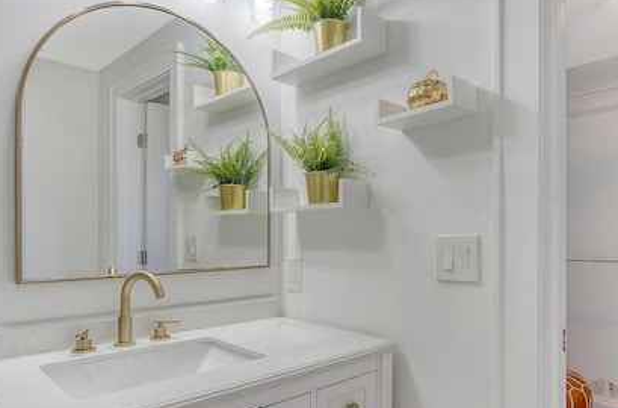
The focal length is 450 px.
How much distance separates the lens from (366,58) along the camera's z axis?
1.49 meters

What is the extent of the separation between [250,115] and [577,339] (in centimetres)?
252

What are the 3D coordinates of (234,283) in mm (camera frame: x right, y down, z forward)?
(-261, 291, 1660)

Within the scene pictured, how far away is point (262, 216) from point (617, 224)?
7.34ft

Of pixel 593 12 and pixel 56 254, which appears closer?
pixel 56 254

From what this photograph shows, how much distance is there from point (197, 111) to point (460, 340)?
3.65 feet

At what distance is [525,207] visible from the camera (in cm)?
106

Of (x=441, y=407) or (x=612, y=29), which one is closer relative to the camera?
(x=441, y=407)

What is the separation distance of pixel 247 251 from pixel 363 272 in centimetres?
46

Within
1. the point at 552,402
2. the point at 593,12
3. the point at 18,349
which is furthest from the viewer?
the point at 593,12

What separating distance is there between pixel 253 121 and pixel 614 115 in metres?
2.30

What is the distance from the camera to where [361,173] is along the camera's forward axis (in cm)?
149

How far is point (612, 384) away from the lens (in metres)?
2.58

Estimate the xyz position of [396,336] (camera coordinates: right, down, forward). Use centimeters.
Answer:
(27, 40, 134)

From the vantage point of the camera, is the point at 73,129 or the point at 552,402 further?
the point at 73,129

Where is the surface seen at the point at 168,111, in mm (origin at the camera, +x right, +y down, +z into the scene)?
(-439, -291, 1528)

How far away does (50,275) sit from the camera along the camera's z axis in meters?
1.29

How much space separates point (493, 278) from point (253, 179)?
37.4 inches

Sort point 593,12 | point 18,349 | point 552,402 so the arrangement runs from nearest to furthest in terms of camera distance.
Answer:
point 552,402
point 18,349
point 593,12

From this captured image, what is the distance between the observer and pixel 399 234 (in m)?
1.36

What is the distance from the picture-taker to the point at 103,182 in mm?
1394

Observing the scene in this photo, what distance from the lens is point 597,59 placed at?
2.71m

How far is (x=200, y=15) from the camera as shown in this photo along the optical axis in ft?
5.41
